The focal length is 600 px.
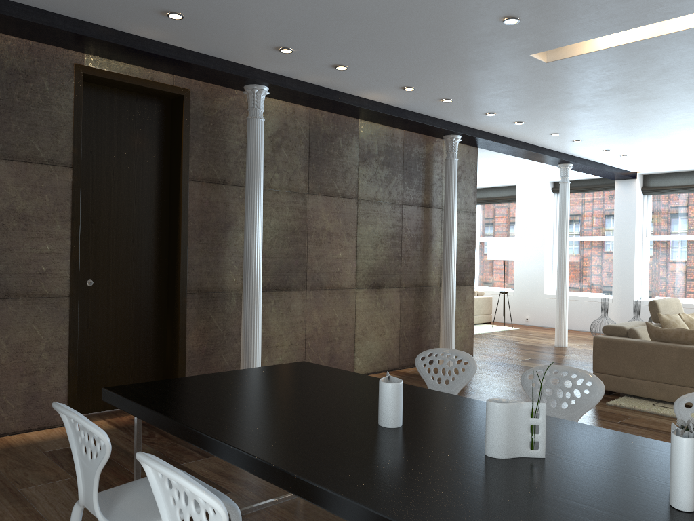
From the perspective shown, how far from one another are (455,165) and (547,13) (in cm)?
354

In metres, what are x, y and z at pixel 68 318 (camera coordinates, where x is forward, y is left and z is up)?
(4.66, 2.16, -0.45)

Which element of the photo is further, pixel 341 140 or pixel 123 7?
pixel 341 140

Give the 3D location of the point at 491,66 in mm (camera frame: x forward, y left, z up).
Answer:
(5092, -1220, 1645)

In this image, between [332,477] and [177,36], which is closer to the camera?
[332,477]

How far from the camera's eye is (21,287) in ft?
14.5

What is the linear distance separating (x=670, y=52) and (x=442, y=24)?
190 cm

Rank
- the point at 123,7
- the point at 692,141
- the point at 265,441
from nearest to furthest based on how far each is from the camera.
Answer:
1. the point at 265,441
2. the point at 123,7
3. the point at 692,141

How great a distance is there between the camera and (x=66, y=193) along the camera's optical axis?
4.63 meters

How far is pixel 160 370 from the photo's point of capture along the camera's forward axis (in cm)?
543

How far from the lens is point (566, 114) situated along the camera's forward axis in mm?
6702

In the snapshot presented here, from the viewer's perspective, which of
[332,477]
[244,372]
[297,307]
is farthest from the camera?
[297,307]

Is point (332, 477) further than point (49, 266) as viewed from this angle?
No

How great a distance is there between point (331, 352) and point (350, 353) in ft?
0.95

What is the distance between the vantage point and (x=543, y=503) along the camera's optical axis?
1.55 metres

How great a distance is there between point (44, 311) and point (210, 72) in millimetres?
2342

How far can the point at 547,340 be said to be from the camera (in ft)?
33.5

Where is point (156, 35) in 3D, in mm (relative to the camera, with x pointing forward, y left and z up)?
(4539, 1441, 1697)

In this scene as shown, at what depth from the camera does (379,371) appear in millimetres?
7059

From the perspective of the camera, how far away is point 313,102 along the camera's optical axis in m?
6.03

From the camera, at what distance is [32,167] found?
4460mm

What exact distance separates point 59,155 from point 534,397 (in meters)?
3.81

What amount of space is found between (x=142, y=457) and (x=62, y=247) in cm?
353
